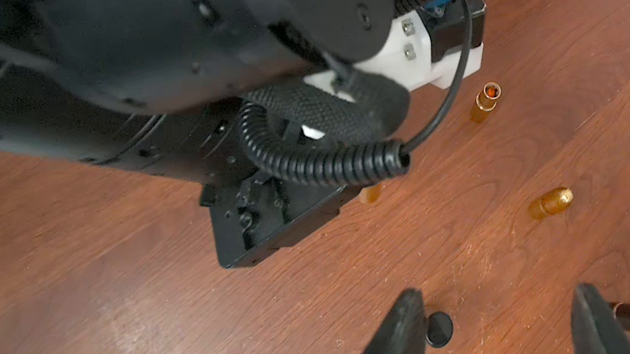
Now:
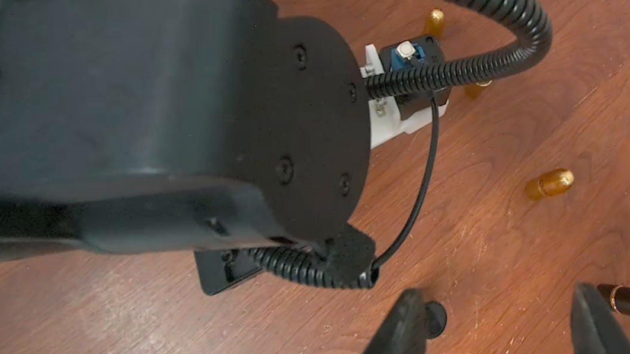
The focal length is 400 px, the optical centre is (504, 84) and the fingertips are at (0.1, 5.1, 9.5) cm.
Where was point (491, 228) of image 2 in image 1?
[495, 247]
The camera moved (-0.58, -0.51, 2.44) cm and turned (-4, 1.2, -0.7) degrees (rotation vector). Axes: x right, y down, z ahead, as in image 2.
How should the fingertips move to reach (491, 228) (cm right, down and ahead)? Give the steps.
Match in image 1: (495, 247)
Lens distortion: small, but non-square pixels can throw off triangulation
Estimated depth ~ 35.6 cm
Right of the camera ~ -1.1 cm
Down from the camera ~ 12.0 cm
Offset = (right, down, depth) - fingertips = (-1.1, 12.0, 35.6) - (0.1, 5.1, 9.5) = (-1.2, 6.9, 26.1) cm
Would the fingertips close on that exact spot? no
